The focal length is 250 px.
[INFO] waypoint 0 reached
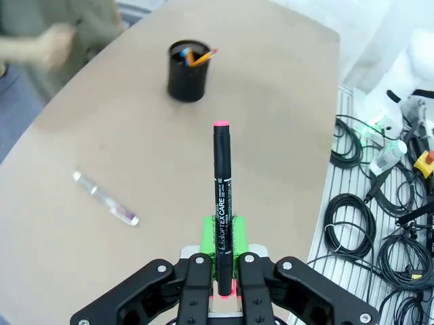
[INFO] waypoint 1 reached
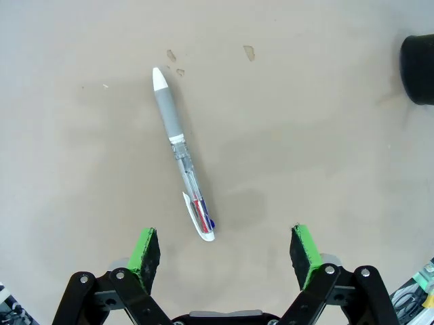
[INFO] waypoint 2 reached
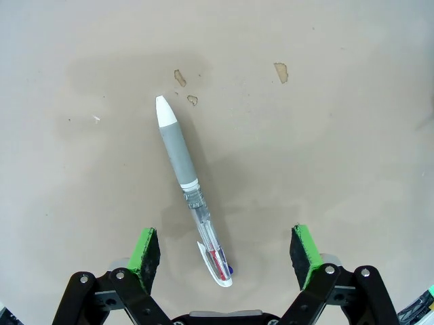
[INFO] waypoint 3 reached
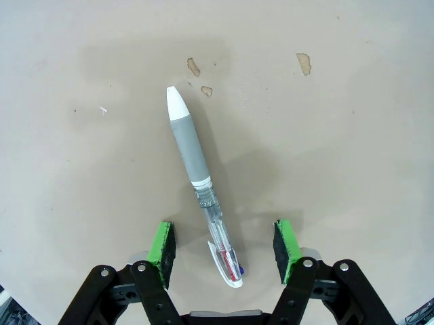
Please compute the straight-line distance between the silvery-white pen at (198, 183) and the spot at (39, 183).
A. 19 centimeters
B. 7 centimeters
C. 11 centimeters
C.
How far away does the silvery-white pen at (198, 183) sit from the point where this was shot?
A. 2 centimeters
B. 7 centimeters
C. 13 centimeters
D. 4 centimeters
C.
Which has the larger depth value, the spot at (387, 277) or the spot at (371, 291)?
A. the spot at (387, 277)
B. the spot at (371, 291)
A.
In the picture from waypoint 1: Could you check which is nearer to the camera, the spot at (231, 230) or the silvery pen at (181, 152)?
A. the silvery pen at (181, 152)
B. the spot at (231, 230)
A.
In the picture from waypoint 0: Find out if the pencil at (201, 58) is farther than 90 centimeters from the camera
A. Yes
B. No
B.
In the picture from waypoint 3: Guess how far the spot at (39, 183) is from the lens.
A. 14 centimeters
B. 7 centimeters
A.
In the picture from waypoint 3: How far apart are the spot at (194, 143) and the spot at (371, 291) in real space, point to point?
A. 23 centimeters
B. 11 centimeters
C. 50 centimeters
B.
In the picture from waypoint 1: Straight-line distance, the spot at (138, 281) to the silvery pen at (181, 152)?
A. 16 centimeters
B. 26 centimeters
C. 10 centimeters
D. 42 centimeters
C.
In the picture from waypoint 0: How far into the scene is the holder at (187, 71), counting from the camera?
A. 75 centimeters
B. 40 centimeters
B.
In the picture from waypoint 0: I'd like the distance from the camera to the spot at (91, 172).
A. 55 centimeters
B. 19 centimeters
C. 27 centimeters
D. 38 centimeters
D.
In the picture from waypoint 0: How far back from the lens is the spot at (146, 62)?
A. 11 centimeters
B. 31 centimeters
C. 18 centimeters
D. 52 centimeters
D.
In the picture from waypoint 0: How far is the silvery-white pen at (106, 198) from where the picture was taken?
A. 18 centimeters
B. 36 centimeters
B.
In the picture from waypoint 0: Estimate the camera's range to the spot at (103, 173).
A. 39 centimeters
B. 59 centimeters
A.
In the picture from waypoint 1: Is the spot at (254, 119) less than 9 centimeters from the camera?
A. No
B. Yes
A.
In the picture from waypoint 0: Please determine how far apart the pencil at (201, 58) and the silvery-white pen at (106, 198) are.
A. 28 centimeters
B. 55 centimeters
A.
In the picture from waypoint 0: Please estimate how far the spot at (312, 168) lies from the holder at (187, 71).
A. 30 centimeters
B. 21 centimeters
A.
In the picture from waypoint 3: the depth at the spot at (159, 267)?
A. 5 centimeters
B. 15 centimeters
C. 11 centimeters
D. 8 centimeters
C.
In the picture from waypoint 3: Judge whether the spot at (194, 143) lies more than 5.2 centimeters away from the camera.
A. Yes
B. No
A.
